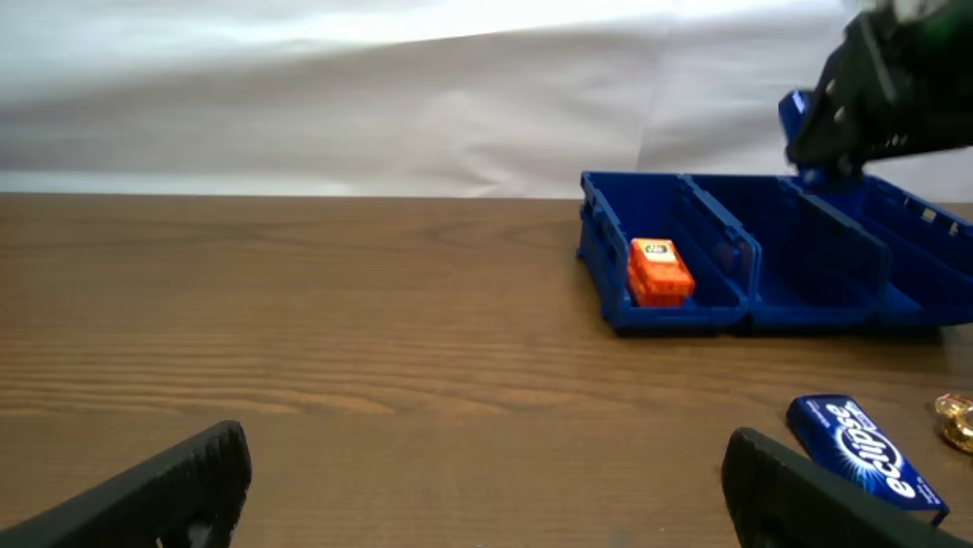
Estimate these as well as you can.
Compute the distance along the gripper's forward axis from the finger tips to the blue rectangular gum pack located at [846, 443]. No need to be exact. About 15 centimetres
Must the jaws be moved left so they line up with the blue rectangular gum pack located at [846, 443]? No
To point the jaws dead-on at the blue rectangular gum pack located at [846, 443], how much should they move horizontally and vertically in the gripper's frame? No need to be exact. Right by 20 centimetres; down by 13 centimetres
